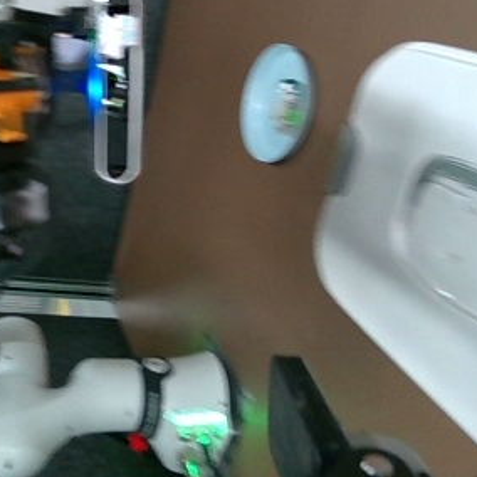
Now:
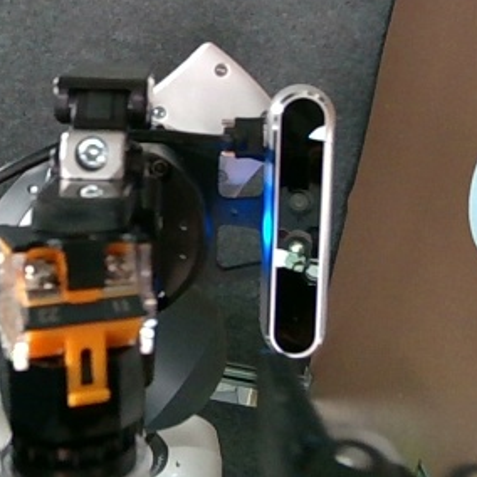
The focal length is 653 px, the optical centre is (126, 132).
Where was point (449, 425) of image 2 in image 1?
[229, 294]
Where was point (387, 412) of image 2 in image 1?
[180, 295]
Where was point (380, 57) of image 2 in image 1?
out of view
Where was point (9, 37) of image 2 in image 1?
out of view
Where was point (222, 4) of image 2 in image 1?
out of view
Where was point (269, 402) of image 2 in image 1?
on the gripper
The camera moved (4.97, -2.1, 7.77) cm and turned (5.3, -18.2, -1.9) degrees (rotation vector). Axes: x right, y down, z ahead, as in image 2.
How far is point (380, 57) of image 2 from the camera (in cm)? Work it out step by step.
Same point in image 1: out of view, so can't triangulate
Depth by eye ~ 143.6 cm
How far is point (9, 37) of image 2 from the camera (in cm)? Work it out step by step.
Same point in image 1: out of view, so can't triangulate
Depth by eye ~ 154.2 cm
